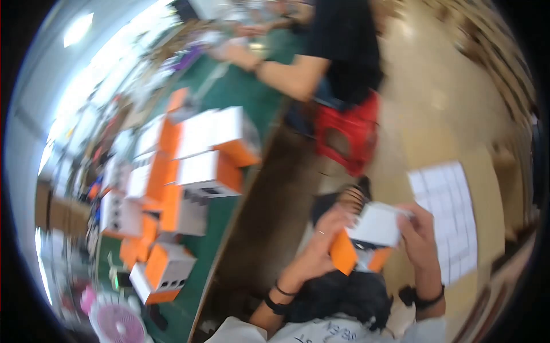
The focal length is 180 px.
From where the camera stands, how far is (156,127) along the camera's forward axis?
38.7cm

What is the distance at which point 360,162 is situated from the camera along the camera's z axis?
39.44 inches

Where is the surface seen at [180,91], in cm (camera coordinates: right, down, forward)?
(-35.9, -27.4, 53.9)

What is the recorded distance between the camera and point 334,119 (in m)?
0.830

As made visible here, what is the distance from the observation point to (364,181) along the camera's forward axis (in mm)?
1015

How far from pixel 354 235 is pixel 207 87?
0.739 meters

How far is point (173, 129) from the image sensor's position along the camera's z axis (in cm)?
41.4

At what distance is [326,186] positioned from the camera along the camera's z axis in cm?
109.5

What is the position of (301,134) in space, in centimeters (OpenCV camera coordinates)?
(16.7, -21.7, 121.6)

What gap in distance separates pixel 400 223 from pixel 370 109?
0.617 metres

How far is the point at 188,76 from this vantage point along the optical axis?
905mm

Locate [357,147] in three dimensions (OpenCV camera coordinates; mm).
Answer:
(448, -100, 911)

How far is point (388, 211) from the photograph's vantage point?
0.222 m

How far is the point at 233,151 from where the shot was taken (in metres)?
0.368
